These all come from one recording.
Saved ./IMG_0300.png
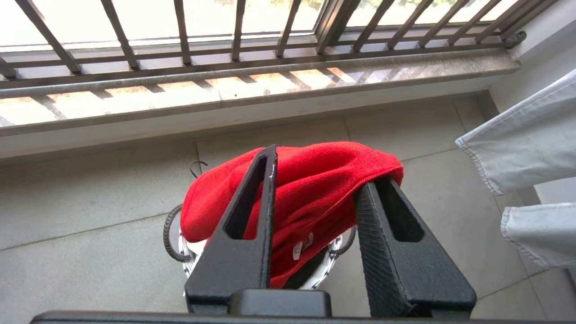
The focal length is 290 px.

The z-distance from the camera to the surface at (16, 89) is 701mm.
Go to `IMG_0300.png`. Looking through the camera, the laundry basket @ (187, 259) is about 654mm away.
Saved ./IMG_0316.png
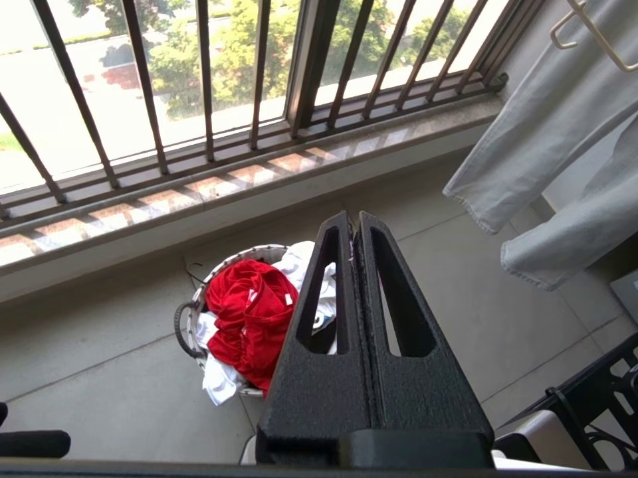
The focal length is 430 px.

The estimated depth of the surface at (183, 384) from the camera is 1267mm.
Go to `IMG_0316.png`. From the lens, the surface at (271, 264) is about 1175mm away.
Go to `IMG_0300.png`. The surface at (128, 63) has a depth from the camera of 728mm.
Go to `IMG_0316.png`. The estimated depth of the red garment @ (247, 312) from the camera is 944mm.
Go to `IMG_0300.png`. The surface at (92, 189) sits 953mm from the camera.
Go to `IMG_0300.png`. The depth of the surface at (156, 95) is 810mm.
